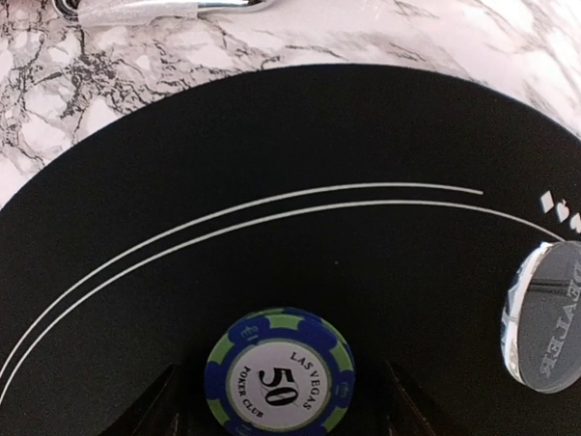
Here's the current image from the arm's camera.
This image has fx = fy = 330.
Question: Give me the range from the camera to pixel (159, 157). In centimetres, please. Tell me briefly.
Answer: 10.2 centimetres from the camera.

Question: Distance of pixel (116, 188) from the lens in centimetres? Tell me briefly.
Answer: About 10.0 centimetres from the camera.

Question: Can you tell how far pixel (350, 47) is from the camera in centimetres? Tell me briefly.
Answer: About 11.3 centimetres from the camera.

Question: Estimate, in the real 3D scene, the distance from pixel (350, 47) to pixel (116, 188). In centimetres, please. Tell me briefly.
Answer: 9.8 centimetres

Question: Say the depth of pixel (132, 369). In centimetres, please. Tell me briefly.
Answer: It's roughly 9.4 centimetres from the lens.

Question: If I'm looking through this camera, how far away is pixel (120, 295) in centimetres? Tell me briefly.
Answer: That's 9.6 centimetres.

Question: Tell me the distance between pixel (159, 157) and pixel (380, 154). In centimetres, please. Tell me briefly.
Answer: Best guess: 7.3 centimetres.

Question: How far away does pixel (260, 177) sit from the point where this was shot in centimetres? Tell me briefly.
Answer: Roughly 10.3 centimetres.

